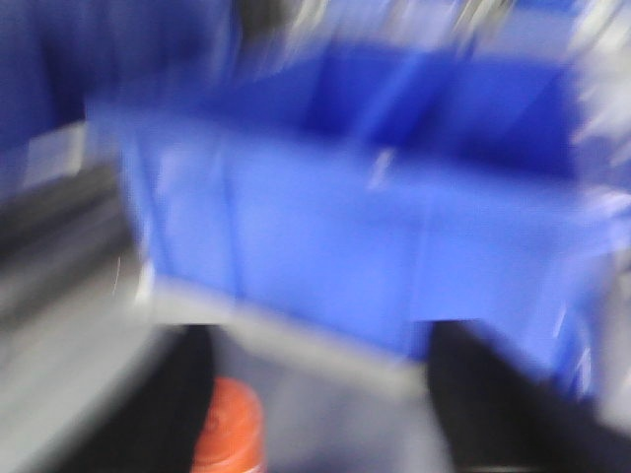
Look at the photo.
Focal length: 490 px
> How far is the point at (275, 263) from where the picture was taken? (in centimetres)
35.3 centimetres
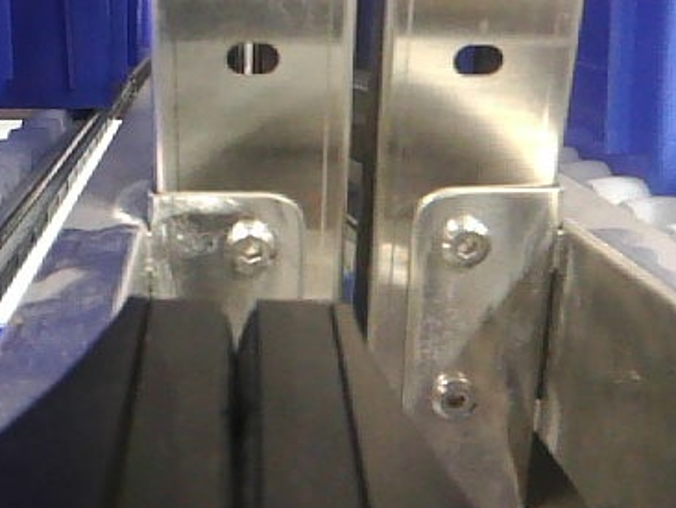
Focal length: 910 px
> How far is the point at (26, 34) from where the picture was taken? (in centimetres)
54.9 centimetres
